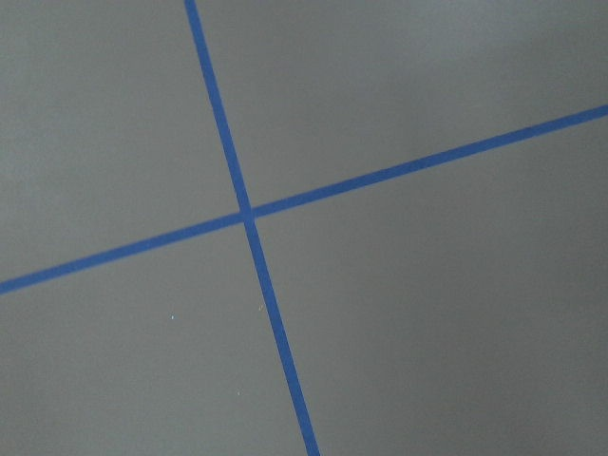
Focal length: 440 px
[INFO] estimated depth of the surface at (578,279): 39.0 cm
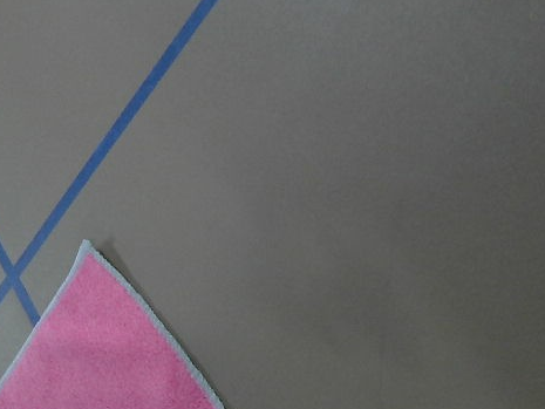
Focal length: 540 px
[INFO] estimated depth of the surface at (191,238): 31.0 cm
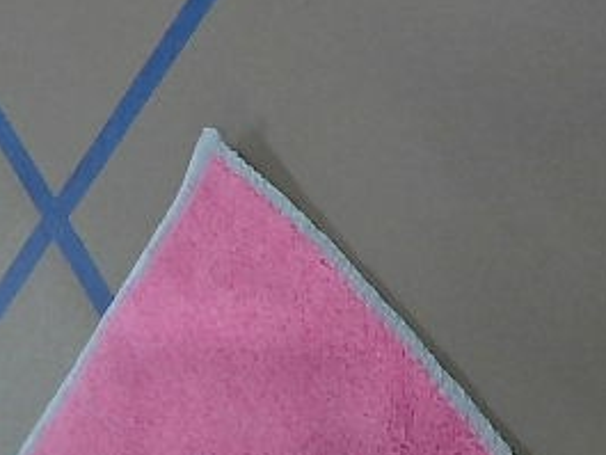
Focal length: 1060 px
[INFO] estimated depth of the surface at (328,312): 31.2 cm
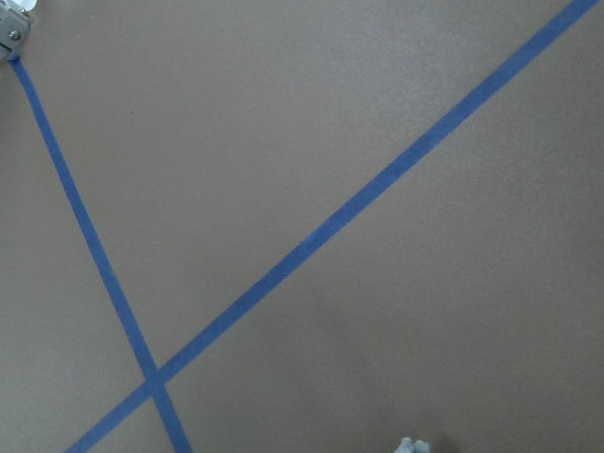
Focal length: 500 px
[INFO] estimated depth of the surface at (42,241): 38.4 cm
